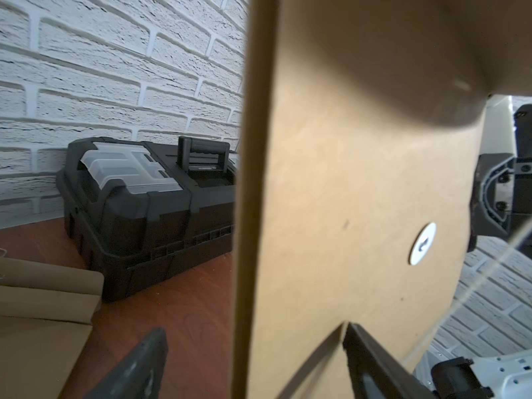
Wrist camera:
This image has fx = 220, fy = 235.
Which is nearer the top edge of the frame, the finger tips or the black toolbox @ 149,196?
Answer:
the black toolbox @ 149,196
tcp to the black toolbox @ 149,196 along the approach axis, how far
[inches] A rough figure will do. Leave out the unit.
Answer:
8
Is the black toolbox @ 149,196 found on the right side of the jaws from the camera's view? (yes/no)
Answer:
no
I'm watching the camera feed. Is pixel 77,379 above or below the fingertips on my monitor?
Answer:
below
